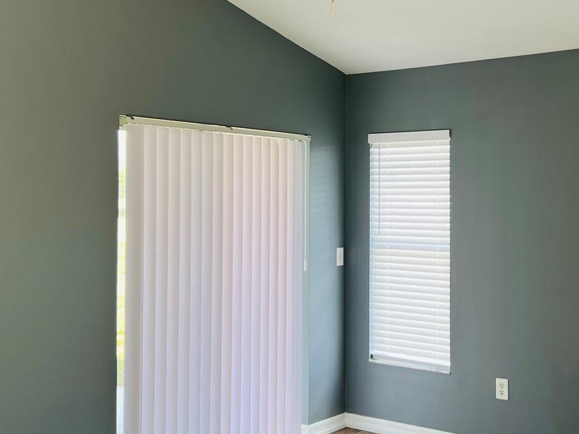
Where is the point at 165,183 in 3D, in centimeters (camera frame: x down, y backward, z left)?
(-17, -378, 61)

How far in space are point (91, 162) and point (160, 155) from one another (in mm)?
346

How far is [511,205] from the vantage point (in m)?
4.22

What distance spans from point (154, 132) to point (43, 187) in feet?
2.00

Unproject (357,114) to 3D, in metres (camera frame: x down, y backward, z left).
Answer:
(-0.68, -4.94, -0.45)

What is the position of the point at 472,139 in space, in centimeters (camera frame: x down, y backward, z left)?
(-46, -439, -109)

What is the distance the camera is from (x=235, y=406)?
4176 millimetres

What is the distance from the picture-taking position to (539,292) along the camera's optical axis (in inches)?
162

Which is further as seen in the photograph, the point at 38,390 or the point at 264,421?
the point at 264,421

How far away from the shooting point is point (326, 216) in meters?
4.84

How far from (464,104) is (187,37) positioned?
1.67m

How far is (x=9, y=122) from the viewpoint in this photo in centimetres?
326

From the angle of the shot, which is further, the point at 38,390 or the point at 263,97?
the point at 263,97

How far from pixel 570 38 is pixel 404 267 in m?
1.73

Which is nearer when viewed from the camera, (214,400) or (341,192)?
(214,400)

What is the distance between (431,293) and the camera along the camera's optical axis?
4607 mm

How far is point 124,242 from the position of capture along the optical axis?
3666mm

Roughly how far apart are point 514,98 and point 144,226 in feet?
7.14

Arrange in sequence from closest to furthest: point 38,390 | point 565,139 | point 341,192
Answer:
point 38,390 < point 565,139 < point 341,192

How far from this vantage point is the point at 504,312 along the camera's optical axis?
4254 millimetres

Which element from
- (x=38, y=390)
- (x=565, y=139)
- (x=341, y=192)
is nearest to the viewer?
(x=38, y=390)

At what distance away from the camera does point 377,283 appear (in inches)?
191

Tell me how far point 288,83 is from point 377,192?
0.93m
